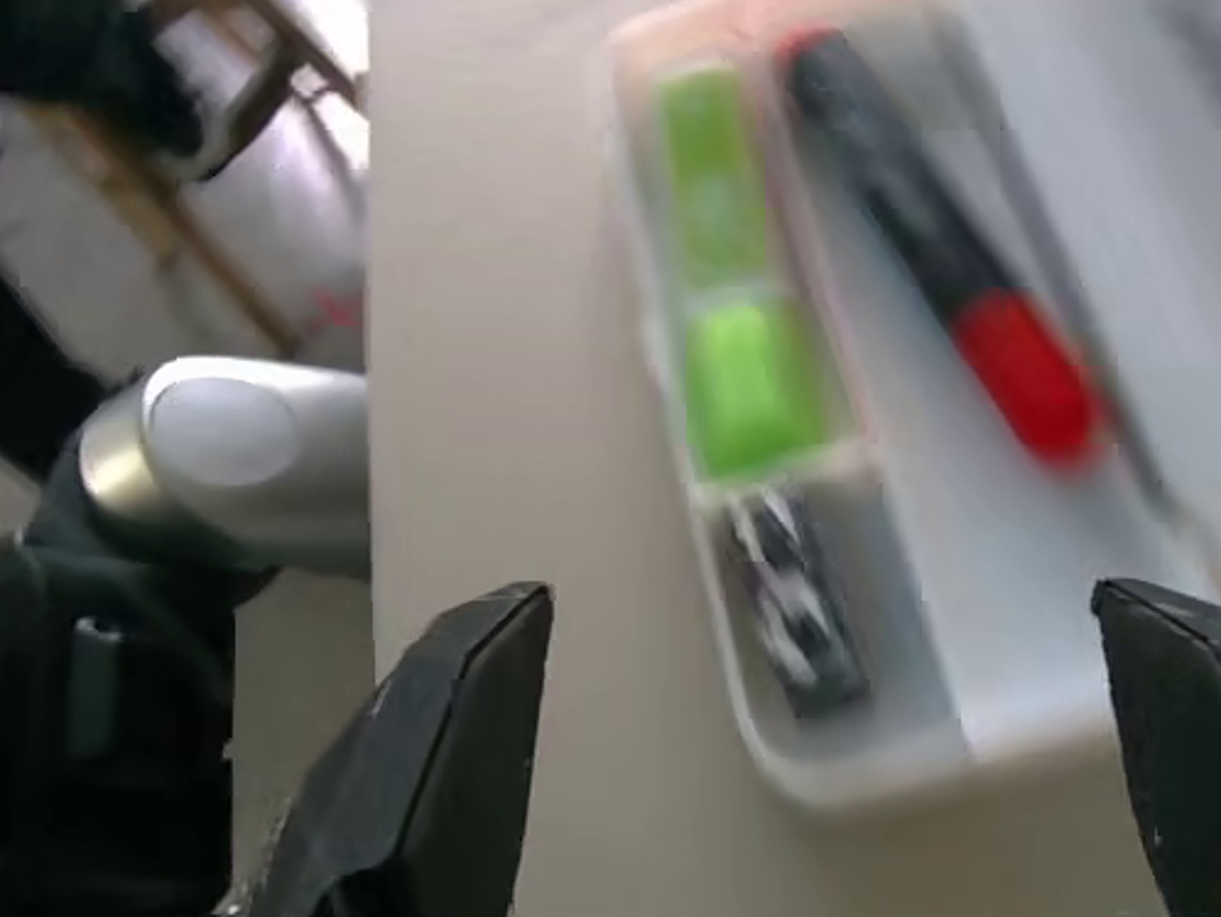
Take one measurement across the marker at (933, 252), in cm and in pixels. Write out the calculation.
True size ≈ 1.5 cm
Endpoints: (907, 271), (973, 225)
Apparent size = √((973 - 907)² + (271 - 225)²) = 80 px
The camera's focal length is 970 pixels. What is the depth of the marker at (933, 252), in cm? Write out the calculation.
Distance from the camera = focal length · true size / apparent size = 970 · 1.5 / 80 = 18.2 cm
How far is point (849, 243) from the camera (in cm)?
19.9
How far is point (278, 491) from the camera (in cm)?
38.8
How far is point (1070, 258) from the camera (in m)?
0.18
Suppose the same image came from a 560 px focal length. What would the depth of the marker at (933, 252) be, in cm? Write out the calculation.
Distance from the camera = focal length · true size / apparent size = 560 · 1.5 / 80 = 10.5 cm
